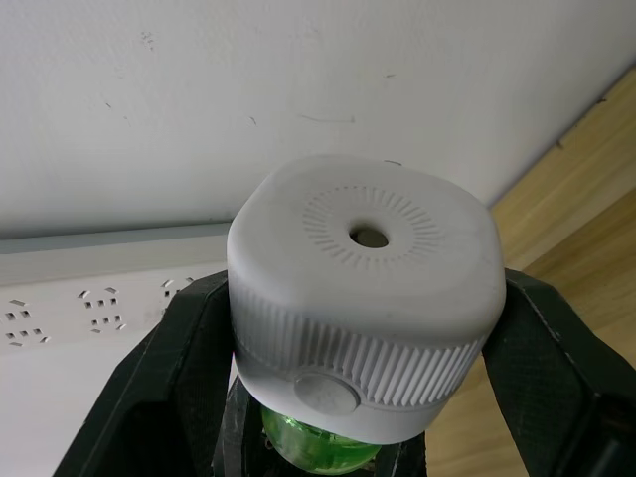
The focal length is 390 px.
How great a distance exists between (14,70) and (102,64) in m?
0.028

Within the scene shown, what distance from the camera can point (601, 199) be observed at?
9.71 inches

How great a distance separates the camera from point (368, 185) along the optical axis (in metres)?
0.093

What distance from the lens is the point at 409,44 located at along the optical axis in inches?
6.99

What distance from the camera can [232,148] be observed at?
193 millimetres

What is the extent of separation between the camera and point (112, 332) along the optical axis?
0.812 feet

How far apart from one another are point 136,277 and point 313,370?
16.6cm

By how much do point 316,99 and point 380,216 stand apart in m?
0.118

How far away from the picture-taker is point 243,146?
0.639ft

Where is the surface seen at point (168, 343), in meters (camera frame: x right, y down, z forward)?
(-0.026, 0.018, 0.066)

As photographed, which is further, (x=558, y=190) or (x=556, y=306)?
(x=558, y=190)

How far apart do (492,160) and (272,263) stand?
25.5 centimetres

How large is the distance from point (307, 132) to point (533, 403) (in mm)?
161

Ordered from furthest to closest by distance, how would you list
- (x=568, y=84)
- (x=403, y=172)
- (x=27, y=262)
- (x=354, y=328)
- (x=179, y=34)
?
(x=568, y=84) > (x=27, y=262) > (x=179, y=34) > (x=403, y=172) > (x=354, y=328)

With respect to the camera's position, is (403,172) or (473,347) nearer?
(473,347)

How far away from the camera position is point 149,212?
21.1 centimetres

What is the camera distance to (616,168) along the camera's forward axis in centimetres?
23.7

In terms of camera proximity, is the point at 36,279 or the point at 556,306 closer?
the point at 556,306

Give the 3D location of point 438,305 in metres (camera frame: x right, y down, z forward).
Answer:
(0.021, 0.012, 0.068)

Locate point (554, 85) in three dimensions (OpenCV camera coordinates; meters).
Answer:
(0.143, -0.093, 0.235)

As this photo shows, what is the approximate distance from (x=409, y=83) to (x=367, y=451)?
169mm

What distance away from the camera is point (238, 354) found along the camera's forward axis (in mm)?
85

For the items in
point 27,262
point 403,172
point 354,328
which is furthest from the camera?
point 27,262
